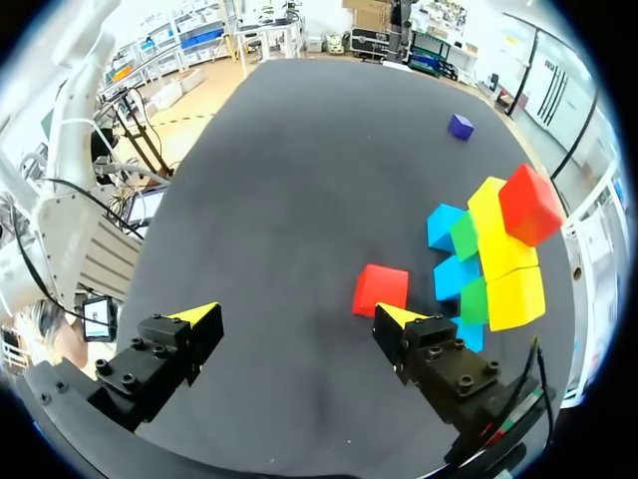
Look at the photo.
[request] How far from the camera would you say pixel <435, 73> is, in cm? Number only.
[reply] 239
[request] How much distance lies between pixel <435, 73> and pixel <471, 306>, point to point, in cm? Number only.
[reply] 429
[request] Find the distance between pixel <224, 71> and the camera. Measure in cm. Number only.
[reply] 234
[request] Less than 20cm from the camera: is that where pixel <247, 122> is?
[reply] Nope.
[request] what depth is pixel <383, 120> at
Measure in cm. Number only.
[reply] 26
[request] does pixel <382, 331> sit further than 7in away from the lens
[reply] Nope.
